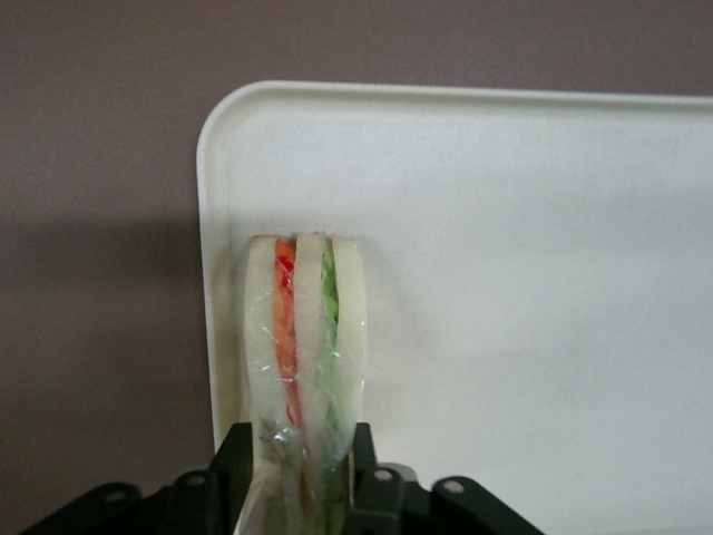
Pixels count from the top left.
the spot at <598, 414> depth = 242mm
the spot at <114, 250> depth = 200mm
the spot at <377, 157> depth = 204mm
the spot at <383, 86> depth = 197mm
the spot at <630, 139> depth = 215mm
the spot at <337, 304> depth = 155mm
